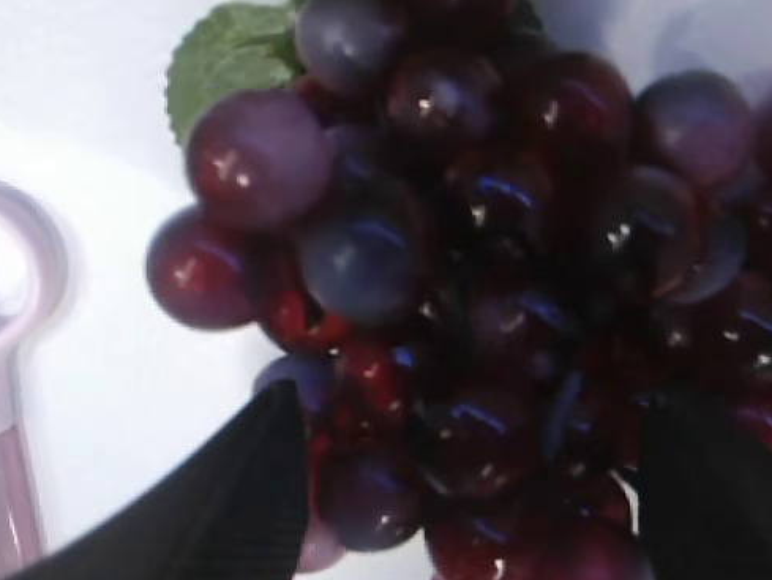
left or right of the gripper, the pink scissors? left
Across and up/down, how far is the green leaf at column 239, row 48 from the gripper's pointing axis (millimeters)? left: 43, then up: 44
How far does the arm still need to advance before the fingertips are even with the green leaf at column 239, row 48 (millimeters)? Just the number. 55
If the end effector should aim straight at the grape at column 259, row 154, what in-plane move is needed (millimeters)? left: 25, then up: 43
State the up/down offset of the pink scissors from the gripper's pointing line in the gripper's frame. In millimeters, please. down: 60
